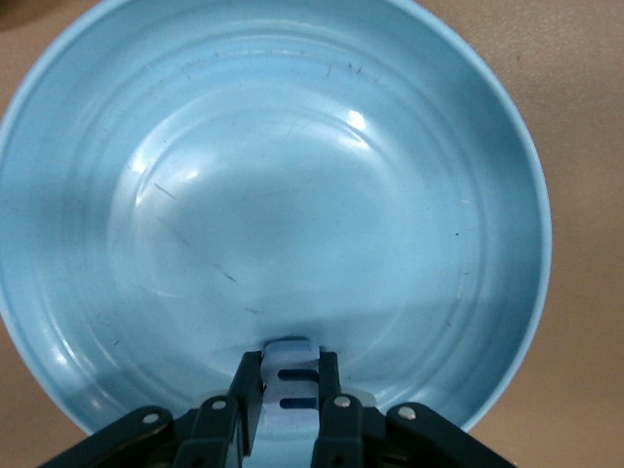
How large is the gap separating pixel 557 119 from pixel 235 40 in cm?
12.2

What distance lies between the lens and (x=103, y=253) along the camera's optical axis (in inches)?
5.99

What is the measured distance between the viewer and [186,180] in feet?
0.482

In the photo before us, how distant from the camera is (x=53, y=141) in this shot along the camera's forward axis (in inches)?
5.20

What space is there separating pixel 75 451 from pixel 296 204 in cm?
10.1

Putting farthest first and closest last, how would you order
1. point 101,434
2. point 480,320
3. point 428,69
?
1. point 480,320
2. point 428,69
3. point 101,434

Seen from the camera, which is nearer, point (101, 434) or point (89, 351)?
point (101, 434)

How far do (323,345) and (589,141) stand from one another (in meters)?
0.133

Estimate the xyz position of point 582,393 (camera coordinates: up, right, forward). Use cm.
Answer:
(-7.2, 12.3, 17.1)

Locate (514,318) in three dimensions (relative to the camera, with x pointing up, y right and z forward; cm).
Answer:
(-3.1, 7.4, 13.8)

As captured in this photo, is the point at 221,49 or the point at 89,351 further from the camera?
the point at 89,351

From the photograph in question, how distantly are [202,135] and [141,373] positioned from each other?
0.350 ft

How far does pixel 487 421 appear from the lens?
0.176 m

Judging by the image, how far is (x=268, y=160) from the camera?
14.4 cm

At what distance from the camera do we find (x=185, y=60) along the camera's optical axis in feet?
0.434

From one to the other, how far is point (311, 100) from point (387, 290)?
8.0 cm

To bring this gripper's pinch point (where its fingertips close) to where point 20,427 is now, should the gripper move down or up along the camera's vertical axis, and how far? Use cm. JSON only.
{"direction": "down", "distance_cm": 3.5}

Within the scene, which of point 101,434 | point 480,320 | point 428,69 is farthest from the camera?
point 480,320

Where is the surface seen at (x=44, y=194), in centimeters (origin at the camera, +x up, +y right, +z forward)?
(1.5, -9.9, 13.8)

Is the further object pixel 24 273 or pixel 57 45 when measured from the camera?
pixel 24 273

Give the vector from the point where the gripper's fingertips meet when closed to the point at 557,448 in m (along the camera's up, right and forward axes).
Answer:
(-0.042, 0.127, 0.015)

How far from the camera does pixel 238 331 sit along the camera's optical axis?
0.531 feet

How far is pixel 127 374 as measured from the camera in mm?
163

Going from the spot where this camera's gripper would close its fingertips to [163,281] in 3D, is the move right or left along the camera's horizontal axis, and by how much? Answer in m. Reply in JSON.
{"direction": "left", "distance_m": 0.052}

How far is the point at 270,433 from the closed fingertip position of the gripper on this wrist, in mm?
29

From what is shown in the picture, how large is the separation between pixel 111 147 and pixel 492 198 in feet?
0.469

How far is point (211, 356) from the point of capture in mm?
165
